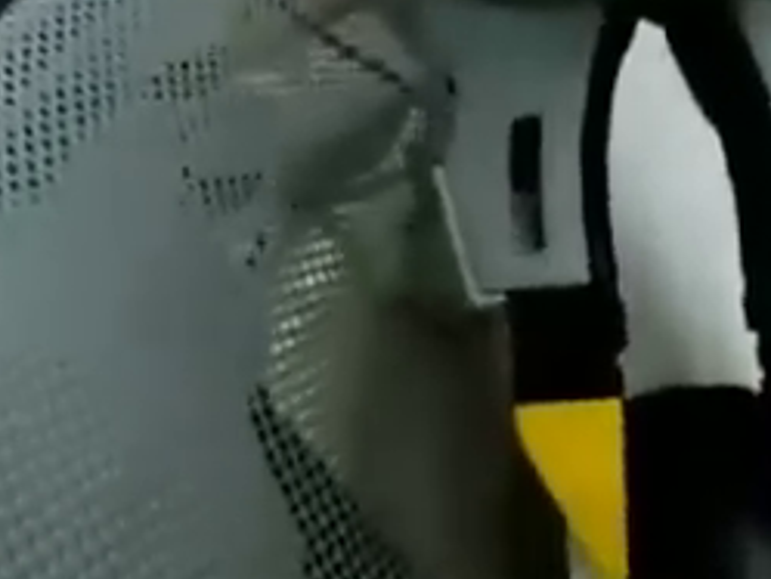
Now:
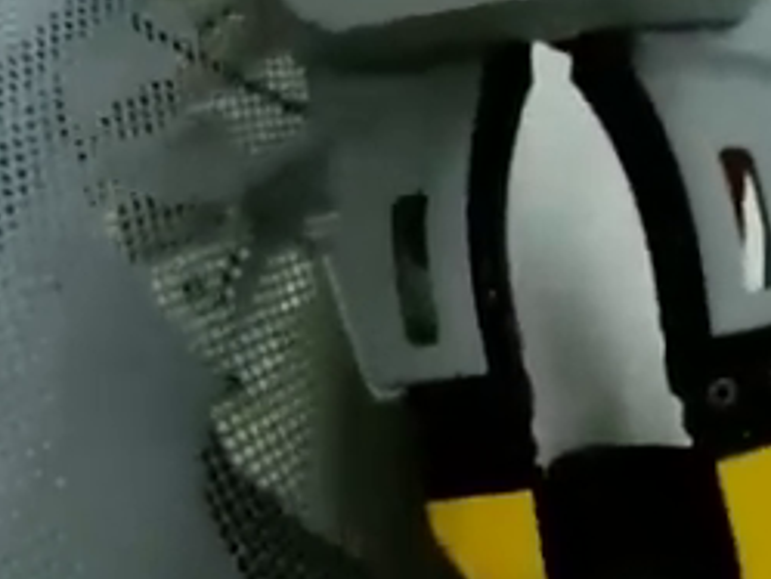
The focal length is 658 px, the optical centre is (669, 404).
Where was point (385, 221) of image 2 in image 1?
[503, 137]
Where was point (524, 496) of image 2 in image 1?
[613, 404]
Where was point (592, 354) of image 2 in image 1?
[663, 306]
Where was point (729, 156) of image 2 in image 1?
out of view
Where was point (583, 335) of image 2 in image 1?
[654, 289]
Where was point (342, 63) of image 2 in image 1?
out of view
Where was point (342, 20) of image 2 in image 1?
out of view
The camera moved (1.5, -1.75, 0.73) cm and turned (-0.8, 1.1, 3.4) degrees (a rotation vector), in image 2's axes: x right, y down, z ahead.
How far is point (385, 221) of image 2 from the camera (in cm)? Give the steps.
Match in image 1: (503, 137)
Lens distortion: too large to triangulate
Depth ≈ 10.3 cm
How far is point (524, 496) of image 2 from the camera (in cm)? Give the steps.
Match in image 1: (613, 404)
Lens distortion: small
Corrected for the turn = (613, 404) rotated by (0.8, -1.1, -3.4) degrees = (600, 399)
Shift in y = 399 - 496 = -97 px
Pixels from centre = 399 - 404 = -5 px
Depth = (focal length · move down - pixels from centre · move ahead) / shift = (658 · (-1.75) - (-5) · 0.73) / (-97) = (-1151.5 - (-3.65)) / (-97) = -1147.85 / (-97) = 11.8 cm
